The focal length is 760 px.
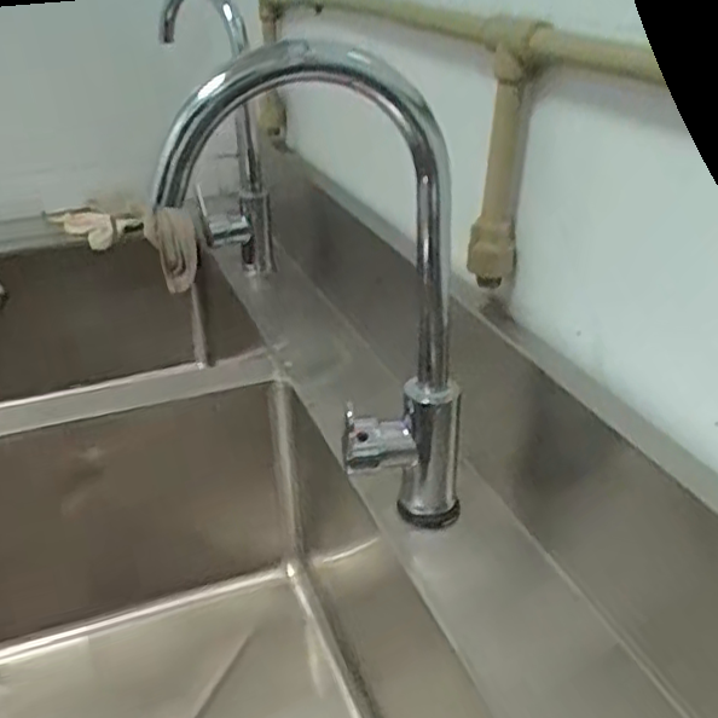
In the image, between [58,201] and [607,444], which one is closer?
[607,444]

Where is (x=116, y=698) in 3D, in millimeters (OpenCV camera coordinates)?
(-267, 373, 831)

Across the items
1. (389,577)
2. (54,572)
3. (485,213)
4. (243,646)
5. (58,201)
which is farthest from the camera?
(58,201)

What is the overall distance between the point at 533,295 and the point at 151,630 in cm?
59.3

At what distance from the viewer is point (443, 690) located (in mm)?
957

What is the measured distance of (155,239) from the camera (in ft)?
4.457

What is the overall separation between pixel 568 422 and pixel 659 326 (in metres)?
0.112

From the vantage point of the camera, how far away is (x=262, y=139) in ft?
3.621

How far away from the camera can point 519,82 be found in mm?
538

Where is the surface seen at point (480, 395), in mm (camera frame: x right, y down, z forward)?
(119, 36, 737)

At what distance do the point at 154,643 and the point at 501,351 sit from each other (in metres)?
0.519

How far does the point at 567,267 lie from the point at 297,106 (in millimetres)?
736

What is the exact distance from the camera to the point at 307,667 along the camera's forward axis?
90.2cm

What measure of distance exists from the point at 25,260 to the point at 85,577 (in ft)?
1.754

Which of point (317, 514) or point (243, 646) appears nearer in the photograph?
point (243, 646)

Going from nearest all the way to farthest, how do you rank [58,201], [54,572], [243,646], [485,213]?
[485,213] → [243,646] → [54,572] → [58,201]

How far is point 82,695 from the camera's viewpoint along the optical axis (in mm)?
834

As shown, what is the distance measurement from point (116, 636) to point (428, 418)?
1.748ft

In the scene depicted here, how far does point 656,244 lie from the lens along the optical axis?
58.9 cm

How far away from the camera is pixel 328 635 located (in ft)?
2.935

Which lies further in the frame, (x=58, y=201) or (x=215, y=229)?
(x=58, y=201)

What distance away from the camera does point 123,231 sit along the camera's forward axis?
1.266 metres

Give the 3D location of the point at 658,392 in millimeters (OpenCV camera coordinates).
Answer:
(260, 29, 656)
